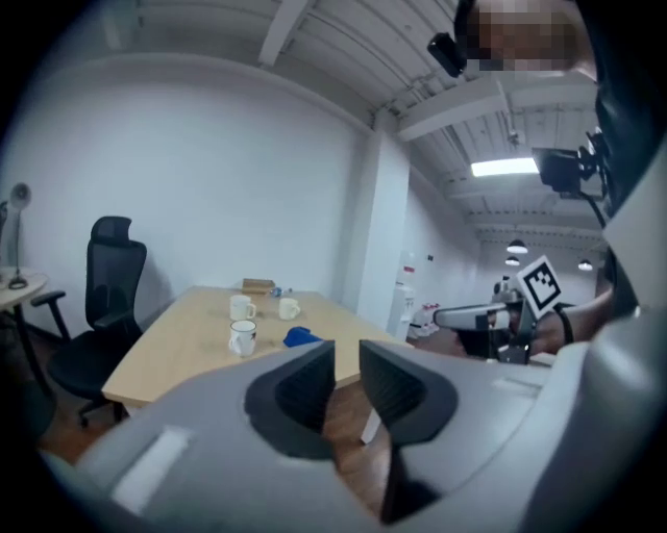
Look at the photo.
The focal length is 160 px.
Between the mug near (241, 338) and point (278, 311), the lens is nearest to the mug near (241, 338).
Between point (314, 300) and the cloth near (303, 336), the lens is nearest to the cloth near (303, 336).
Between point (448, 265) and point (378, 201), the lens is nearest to point (378, 201).
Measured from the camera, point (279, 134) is 104.3 centimetres away.
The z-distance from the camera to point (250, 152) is 95.8 centimetres.
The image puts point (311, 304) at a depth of 103.5 centimetres.
